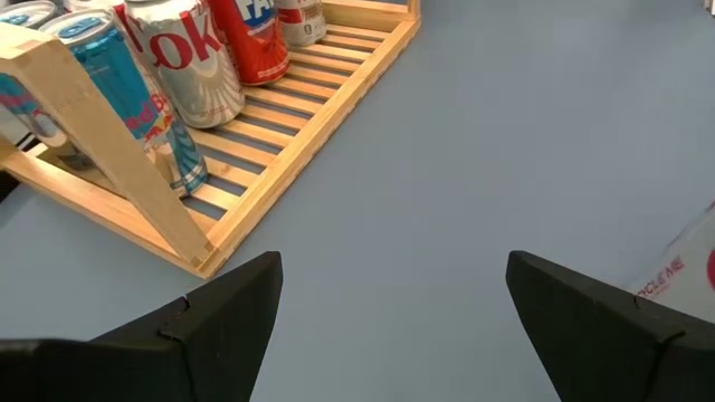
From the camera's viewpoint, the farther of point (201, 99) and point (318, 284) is point (201, 99).
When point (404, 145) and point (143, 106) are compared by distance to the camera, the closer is point (143, 106).
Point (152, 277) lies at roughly 26.0 cm from the camera.
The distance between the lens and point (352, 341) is 21.7 cm.
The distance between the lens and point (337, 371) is 20.7 cm.
